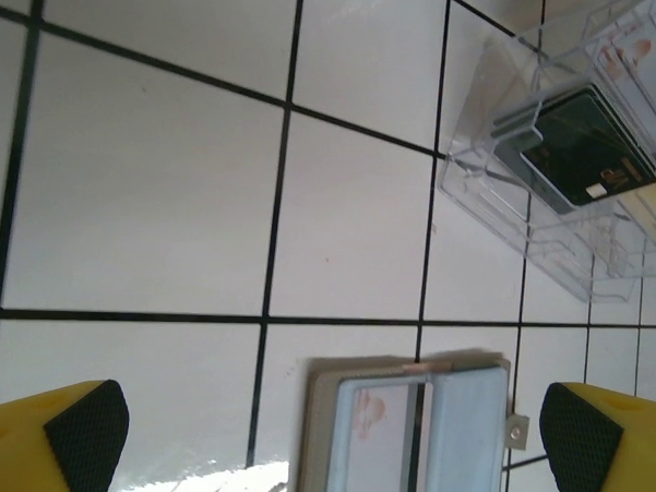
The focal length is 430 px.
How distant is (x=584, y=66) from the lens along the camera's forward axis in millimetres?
220

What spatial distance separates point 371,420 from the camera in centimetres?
22.1

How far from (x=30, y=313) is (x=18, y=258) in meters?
0.020

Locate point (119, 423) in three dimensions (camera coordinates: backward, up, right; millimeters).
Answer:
(-92, -38, -45)

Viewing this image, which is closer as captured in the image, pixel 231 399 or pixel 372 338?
pixel 231 399

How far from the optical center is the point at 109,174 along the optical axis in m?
0.161

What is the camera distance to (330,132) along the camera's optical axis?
0.215 metres

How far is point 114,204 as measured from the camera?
162mm

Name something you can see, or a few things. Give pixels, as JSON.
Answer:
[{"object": "clear tray", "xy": [493, 200]}]

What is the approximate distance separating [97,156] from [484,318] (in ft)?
0.784

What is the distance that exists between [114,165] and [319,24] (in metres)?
0.120

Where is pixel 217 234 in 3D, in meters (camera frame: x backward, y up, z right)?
(-0.184, 0.005, -0.047)

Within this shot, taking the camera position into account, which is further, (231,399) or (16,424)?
(231,399)

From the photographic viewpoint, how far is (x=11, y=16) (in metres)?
0.144

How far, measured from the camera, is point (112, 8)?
0.526ft

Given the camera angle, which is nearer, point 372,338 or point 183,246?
point 183,246

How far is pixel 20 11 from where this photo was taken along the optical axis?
0.476 ft

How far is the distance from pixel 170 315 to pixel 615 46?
0.812 feet
